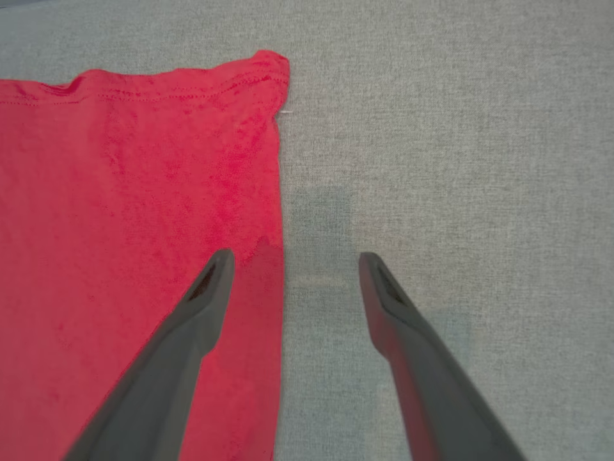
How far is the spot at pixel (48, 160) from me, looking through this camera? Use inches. 7
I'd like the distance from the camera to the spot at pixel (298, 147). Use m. 0.18
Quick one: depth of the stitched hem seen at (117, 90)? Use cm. 18
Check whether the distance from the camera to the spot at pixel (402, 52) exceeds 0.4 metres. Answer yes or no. No.
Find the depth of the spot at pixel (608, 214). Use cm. 18
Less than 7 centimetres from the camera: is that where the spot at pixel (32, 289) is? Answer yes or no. No.
